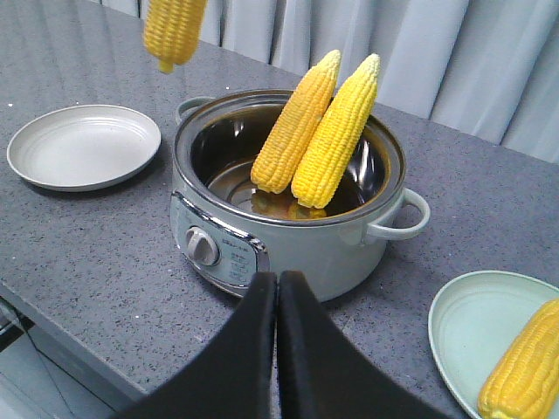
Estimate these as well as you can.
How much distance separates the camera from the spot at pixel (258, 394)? ~6.2 centimetres
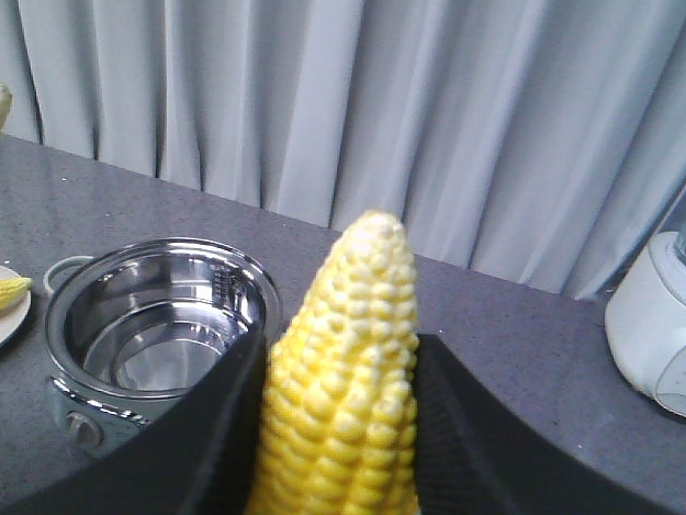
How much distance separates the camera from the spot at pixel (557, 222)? ~82.6 centimetres
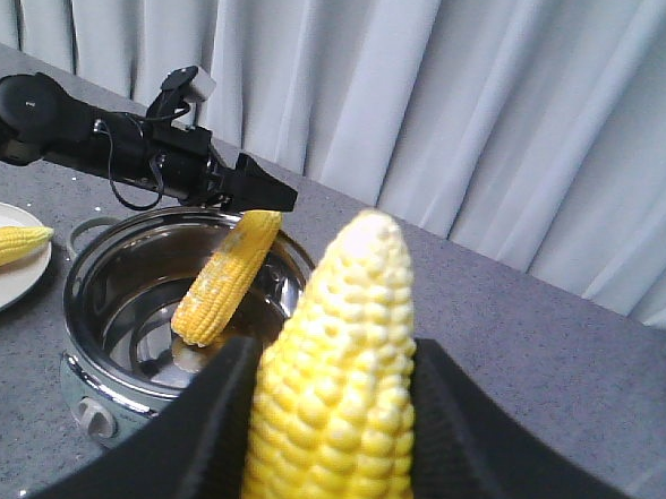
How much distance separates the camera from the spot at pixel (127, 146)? ~45.3 centimetres
